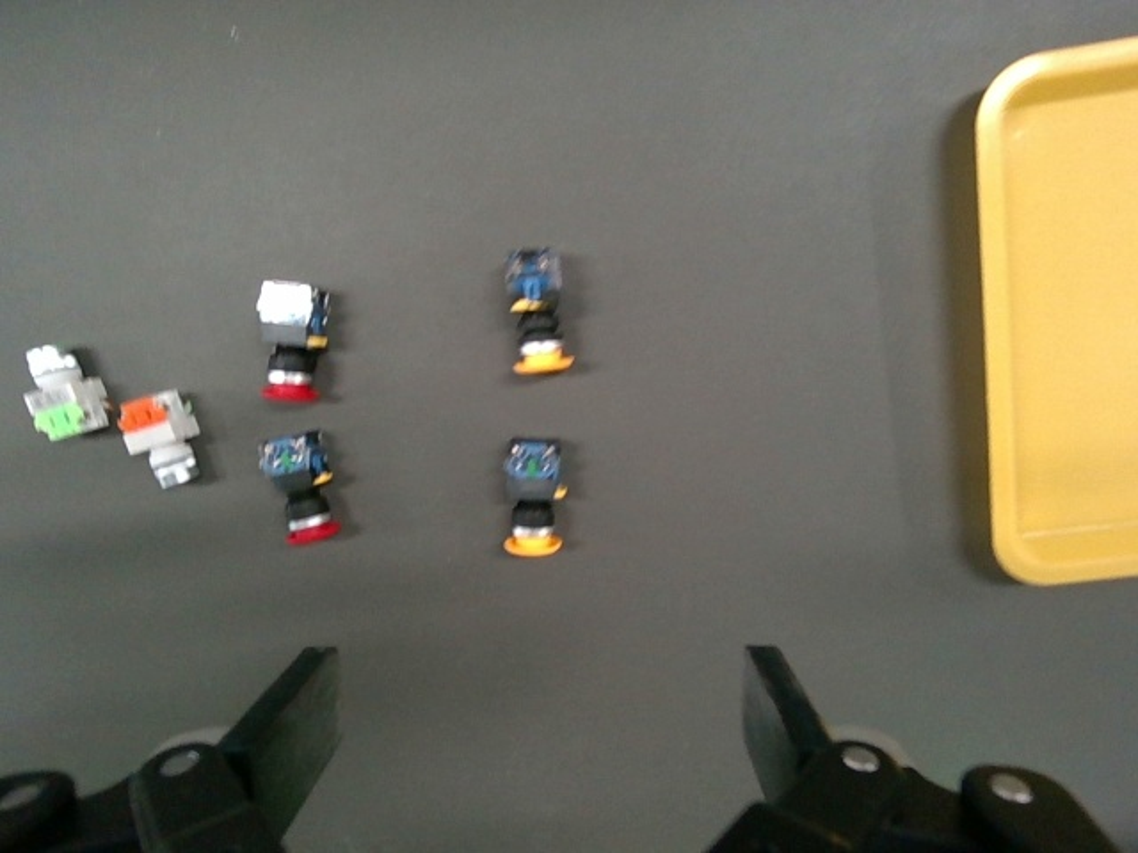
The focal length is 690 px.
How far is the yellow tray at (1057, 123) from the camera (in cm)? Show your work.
Physical size ≈ 32.9 cm
Opposite edges: (1057, 50), (1057, 581)
Size in the image = 581 - 50 = 531 px
Depth = focal length * physical size / size in the image = 690 * 32.9 / 531 = 42.8 cm
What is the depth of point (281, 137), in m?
0.463
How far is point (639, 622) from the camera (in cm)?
50.6
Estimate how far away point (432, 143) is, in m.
0.457
